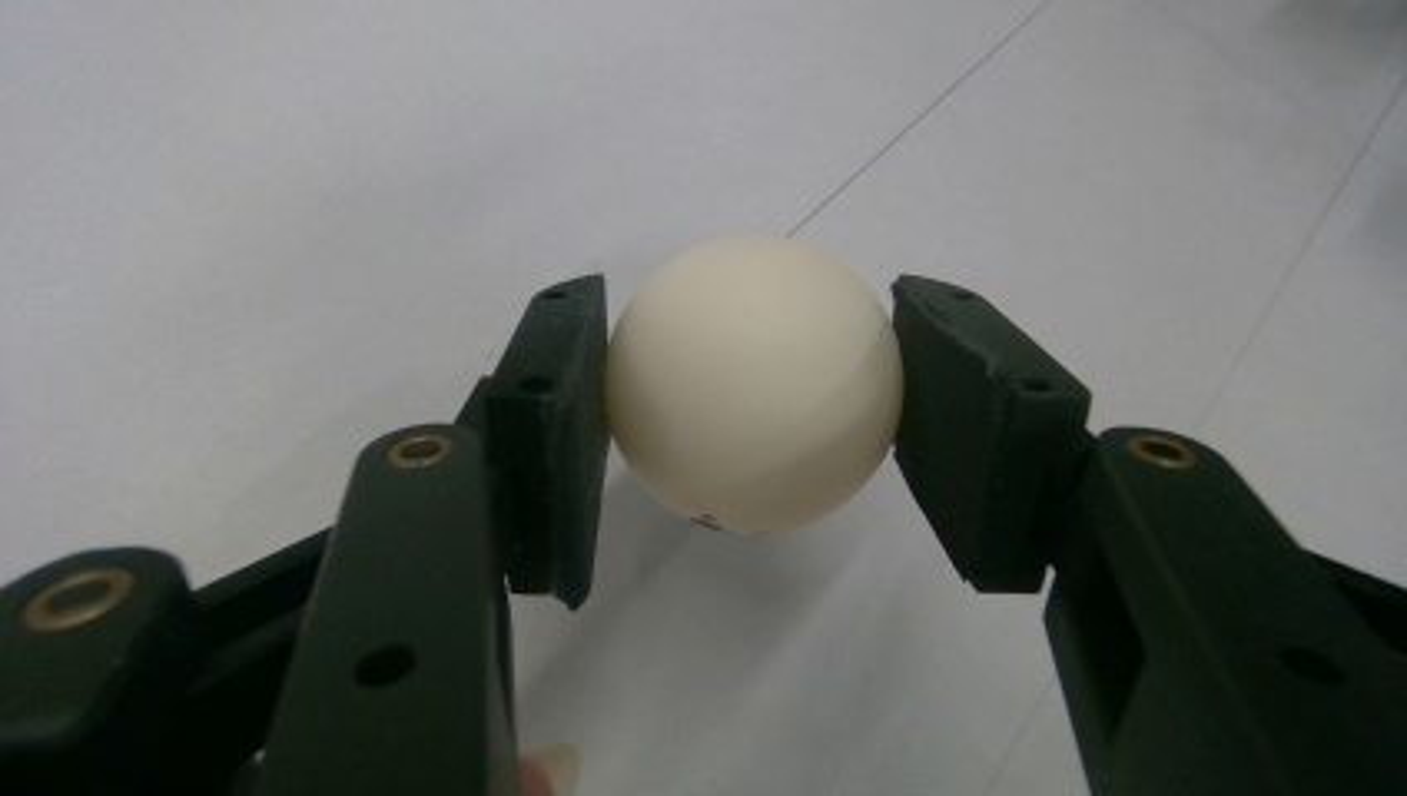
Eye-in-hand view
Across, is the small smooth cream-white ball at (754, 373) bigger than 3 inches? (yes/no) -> no
